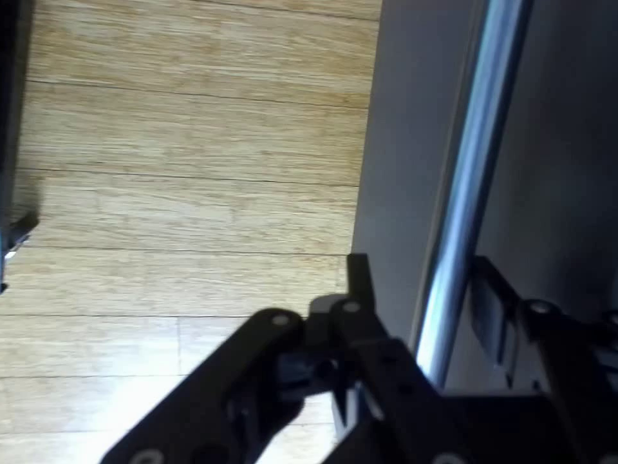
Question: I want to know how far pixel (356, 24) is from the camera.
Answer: 74.7 cm.

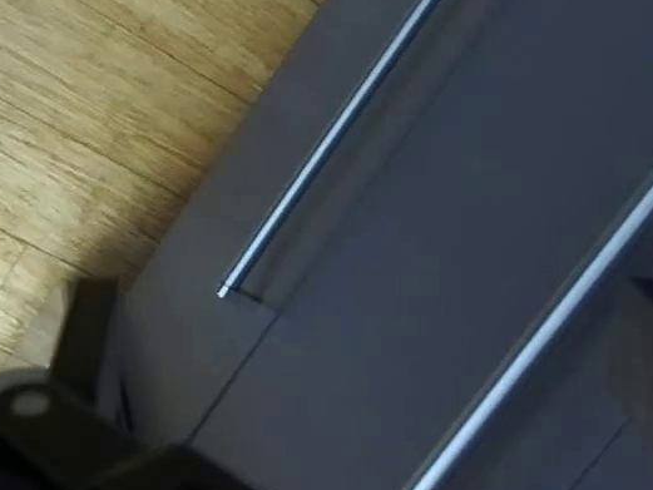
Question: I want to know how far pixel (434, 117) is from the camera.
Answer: 65.5 cm.

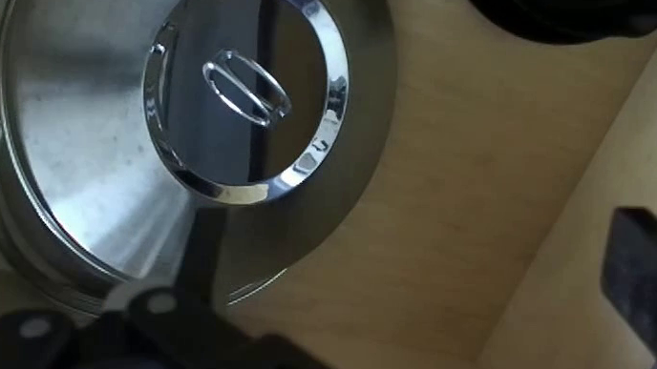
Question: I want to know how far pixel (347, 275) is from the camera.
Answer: 45.0 cm.

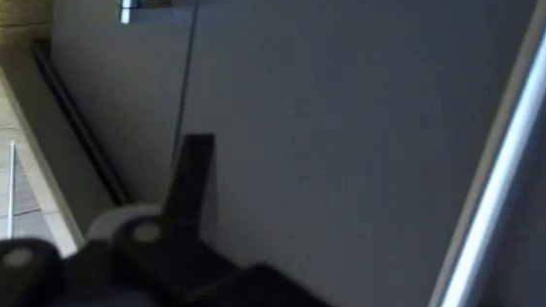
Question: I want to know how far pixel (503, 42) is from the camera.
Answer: 24.9 cm.

